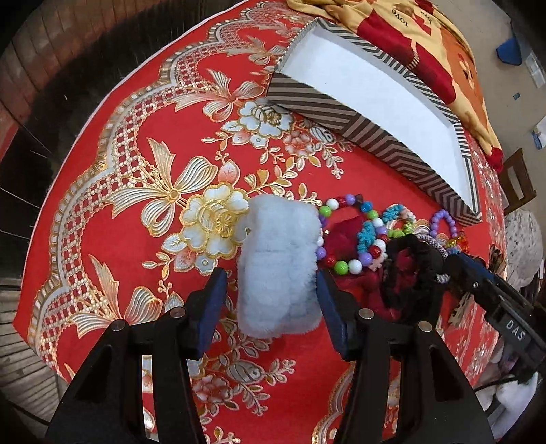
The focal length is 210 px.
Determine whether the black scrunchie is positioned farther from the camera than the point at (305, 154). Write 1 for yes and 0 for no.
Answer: 0
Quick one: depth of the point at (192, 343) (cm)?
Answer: 6.5 centimeters
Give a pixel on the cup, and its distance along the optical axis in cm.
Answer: no cup visible
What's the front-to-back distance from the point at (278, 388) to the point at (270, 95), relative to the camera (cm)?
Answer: 4.1 centimeters
